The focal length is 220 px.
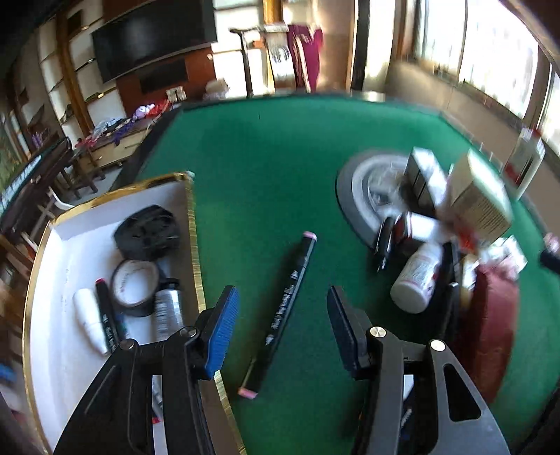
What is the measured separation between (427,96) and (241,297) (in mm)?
1813

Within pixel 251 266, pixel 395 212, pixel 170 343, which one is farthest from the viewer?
pixel 395 212

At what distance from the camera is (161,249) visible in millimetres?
178

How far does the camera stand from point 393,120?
0.40 meters

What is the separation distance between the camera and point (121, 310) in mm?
154

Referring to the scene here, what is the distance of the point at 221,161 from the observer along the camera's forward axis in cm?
29.3

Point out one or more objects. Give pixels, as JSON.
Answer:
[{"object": "white gold-rimmed tray", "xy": [191, 224]}, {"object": "red pouch", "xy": [490, 326]}]

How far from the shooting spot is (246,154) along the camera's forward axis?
0.30m

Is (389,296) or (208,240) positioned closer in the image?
(389,296)

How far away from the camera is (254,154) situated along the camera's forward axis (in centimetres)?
29.9

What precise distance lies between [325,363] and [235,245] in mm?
135

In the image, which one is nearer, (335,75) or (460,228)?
(460,228)

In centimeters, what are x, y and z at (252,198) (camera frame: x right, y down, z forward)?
(-3.3, -4.5, 24.4)

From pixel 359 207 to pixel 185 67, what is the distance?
212.2cm

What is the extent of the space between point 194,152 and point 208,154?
31 millimetres

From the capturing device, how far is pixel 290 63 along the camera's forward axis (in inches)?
31.68

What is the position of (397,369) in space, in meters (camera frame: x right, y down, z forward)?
(0.037, 0.041, 0.051)

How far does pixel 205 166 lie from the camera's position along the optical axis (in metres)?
0.29
